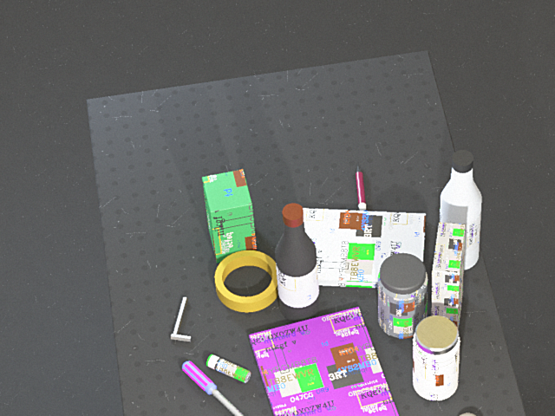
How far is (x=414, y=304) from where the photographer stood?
2.786m

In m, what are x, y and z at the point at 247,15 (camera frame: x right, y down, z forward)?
(-0.064, -0.412, 4.139)

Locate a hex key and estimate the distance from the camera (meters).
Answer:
(179, 323), 2.882 meters

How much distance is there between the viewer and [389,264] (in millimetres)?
2783

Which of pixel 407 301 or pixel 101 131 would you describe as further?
pixel 101 131

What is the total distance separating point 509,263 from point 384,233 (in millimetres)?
798

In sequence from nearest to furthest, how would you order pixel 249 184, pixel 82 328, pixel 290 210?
pixel 290 210 < pixel 249 184 < pixel 82 328

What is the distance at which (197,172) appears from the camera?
10.068 ft

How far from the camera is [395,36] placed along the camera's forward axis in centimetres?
407.9

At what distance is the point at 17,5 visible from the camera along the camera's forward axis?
4191 millimetres

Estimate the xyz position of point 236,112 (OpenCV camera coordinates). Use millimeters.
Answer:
(-67, -155, 3143)

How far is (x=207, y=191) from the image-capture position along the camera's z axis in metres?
2.881

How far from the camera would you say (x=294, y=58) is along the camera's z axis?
13.305 feet

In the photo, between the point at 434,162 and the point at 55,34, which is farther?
the point at 55,34

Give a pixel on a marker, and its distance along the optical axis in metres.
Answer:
(360, 189), 3.018 metres

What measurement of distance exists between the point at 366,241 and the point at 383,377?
249 millimetres

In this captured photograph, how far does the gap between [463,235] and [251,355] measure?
36.6 cm

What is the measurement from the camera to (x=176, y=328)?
287.8cm

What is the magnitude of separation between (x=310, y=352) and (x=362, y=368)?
0.270ft
